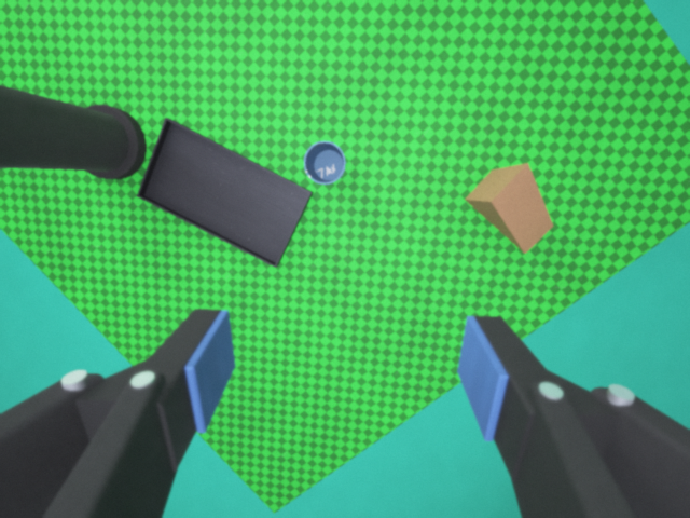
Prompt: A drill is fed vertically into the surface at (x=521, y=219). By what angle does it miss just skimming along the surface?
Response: Roughly 44°.

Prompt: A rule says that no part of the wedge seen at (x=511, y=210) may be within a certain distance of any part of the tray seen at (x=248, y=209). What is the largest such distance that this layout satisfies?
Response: Roughly 18.7 cm.

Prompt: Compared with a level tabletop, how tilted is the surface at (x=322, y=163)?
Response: Roughly 0°.

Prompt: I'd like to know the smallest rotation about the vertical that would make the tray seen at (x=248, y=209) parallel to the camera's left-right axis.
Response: Roughly 27°.

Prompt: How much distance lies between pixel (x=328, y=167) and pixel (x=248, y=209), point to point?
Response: Roughly 11.7 cm.

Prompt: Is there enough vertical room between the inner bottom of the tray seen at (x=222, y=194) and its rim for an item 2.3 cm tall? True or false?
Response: False.

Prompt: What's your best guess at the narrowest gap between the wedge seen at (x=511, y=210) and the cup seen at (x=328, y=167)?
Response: Roughly 14.8 cm.

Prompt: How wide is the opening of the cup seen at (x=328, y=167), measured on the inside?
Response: Roughly 4.4 cm.

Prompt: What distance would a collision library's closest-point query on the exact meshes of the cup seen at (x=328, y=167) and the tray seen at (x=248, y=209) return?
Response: Roughly 1.7 cm.

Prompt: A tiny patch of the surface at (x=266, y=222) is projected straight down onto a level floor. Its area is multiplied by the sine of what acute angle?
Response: Roughly 90°.

